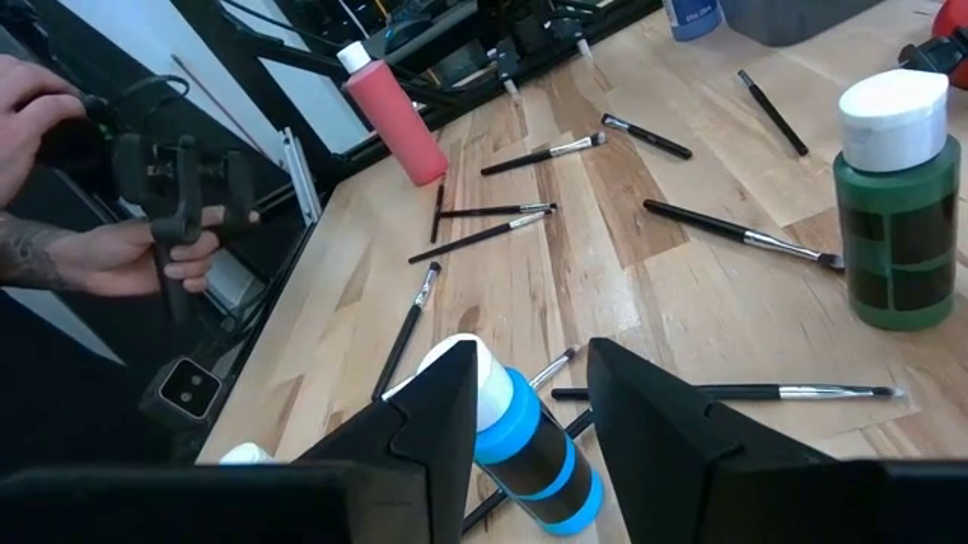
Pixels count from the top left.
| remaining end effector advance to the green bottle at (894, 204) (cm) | 6 |
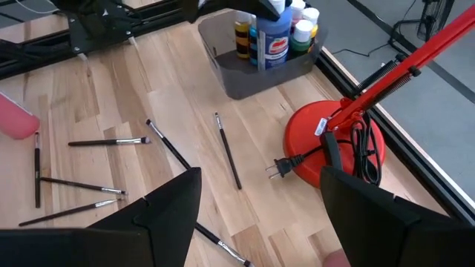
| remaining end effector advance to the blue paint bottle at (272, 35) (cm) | 29 |
